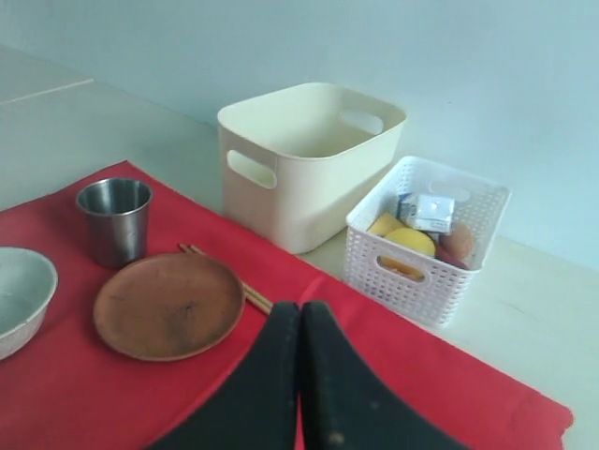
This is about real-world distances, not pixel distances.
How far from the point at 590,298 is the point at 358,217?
0.309 m

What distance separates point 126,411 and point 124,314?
10.4 centimetres

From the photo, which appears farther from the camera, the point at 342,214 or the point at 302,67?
the point at 302,67

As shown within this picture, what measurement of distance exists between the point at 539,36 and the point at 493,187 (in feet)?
0.614

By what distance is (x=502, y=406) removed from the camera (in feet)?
1.372

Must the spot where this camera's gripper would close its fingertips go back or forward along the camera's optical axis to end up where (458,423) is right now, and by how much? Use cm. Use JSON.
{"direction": "forward", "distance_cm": 28.4}

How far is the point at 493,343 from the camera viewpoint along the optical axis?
0.496 metres

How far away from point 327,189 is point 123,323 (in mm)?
256

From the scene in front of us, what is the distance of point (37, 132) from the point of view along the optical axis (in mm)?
814

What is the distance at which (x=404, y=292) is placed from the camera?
1.652 ft

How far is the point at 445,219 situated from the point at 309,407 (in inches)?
19.87

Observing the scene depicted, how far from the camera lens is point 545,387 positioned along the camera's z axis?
45.5 cm

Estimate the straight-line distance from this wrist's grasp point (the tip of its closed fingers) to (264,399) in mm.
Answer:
47

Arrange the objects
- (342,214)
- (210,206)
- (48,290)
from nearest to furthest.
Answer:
(48,290)
(342,214)
(210,206)

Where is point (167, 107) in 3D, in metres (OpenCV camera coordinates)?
(-0.272, -0.208, 0.967)

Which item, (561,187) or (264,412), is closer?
(264,412)

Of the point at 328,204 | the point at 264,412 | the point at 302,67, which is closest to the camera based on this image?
the point at 264,412

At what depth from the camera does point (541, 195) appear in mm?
614

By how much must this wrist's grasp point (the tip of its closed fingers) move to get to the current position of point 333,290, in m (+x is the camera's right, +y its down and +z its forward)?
(0.039, 0.060, 0.399)

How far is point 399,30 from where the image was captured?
62.3 cm

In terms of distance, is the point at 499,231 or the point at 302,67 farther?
the point at 302,67

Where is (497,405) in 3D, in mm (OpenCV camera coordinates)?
(180, 178, 419)

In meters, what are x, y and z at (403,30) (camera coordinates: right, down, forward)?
(0.142, -0.235, 0.620)

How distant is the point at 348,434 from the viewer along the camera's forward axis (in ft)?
0.208

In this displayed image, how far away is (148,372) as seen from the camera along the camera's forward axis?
1.381 ft

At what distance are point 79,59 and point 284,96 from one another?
64.4cm

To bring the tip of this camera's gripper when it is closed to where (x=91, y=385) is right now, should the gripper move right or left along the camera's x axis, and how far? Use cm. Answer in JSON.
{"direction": "left", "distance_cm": 18.1}
